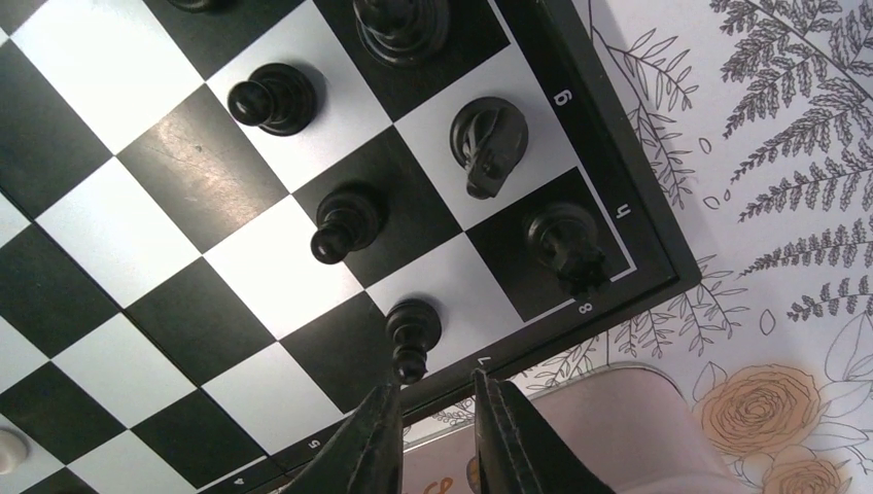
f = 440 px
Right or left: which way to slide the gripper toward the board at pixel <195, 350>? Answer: left
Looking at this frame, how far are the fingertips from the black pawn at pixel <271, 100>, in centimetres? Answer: 7.2
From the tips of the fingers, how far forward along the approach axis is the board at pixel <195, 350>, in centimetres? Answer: 3.1
